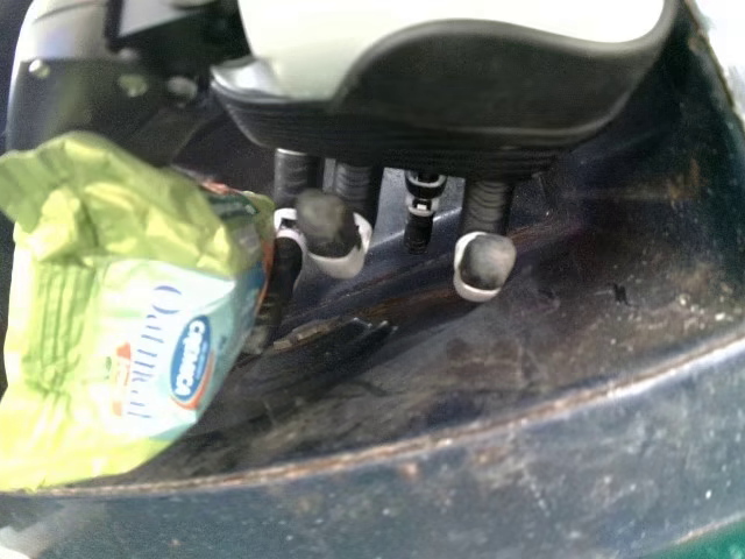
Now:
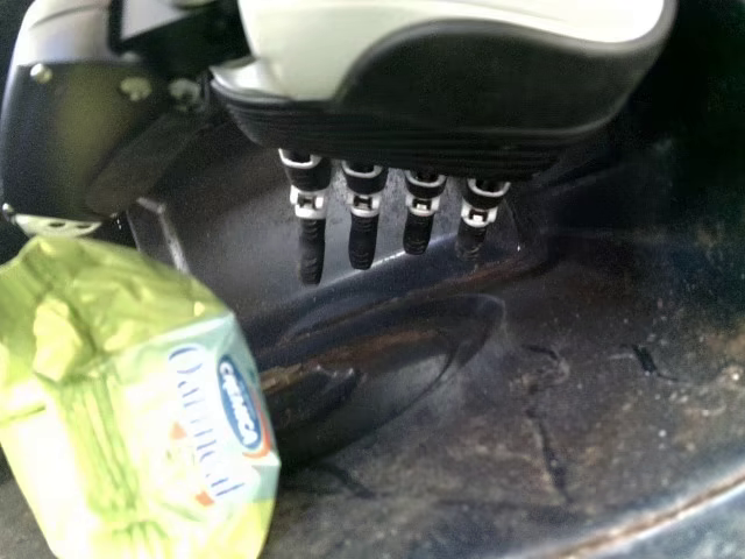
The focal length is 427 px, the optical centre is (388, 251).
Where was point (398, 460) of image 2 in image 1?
[412, 371]
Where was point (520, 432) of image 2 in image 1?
[508, 347]
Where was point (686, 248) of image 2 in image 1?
[660, 201]
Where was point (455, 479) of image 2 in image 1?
[452, 378]
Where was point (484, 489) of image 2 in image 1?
[472, 383]
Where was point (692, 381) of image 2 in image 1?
[649, 306]
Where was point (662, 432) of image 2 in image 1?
[613, 340]
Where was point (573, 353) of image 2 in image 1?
[566, 292]
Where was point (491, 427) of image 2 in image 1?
[487, 346]
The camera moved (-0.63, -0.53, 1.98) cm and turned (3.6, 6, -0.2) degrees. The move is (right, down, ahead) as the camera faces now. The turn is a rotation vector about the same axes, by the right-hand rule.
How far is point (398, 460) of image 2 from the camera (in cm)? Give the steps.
Same point in image 1: (412, 371)
Lens distortion: too large to triangulate
Depth: about 7.3 cm
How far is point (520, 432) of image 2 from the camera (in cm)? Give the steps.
Same point in image 1: (508, 347)
Lens distortion: too large to triangulate
Depth: about 6.6 cm
